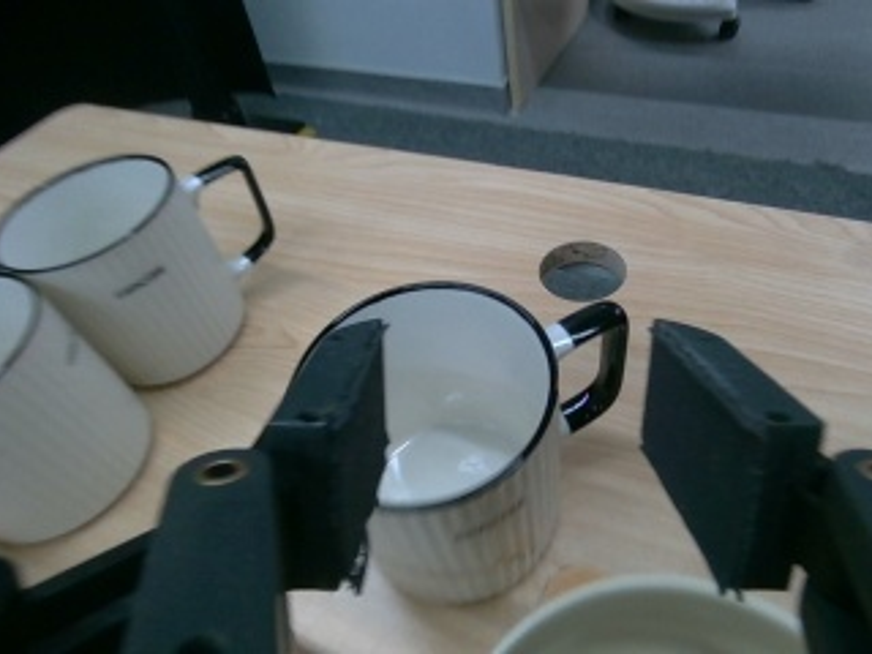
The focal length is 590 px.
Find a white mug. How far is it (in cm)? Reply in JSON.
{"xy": [20, 423], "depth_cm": 22.6}
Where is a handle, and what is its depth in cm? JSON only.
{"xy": [598, 320], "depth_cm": 24.2}
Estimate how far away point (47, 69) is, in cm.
121.3
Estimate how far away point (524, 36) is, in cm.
147.8
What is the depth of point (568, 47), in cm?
174.7
